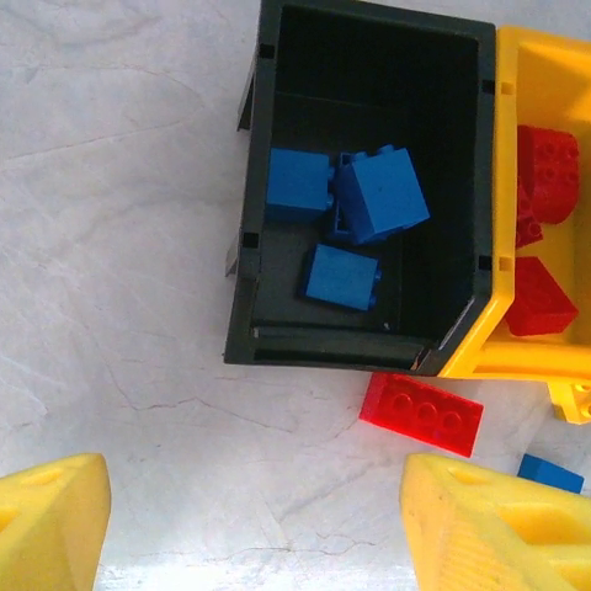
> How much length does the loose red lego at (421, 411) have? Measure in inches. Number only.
2.7
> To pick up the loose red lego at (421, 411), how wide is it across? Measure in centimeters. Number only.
3.2
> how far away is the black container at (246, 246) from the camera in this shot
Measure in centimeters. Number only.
21.2
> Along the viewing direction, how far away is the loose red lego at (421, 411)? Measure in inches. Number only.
10.8
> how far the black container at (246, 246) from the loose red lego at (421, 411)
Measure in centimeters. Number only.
14.7
